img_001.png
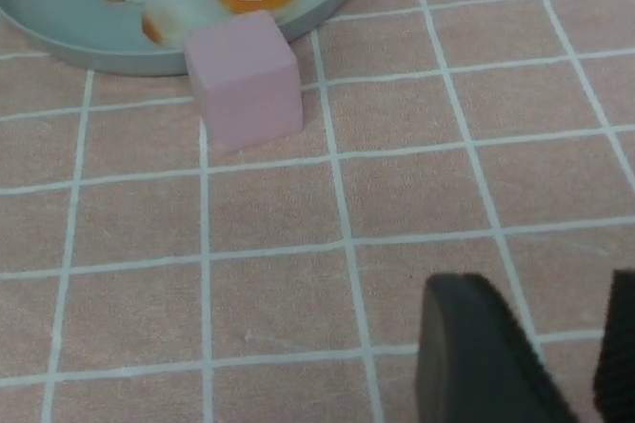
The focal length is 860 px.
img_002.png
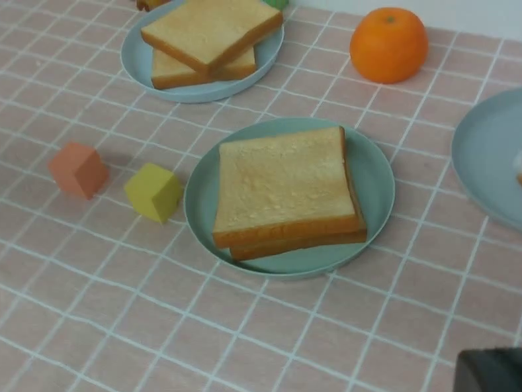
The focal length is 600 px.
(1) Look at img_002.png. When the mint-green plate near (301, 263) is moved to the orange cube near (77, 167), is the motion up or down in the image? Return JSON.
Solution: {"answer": "up"}
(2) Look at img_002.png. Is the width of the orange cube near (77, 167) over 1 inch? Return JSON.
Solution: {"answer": true}
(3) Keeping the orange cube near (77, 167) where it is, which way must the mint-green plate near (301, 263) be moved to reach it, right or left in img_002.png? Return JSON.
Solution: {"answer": "left"}
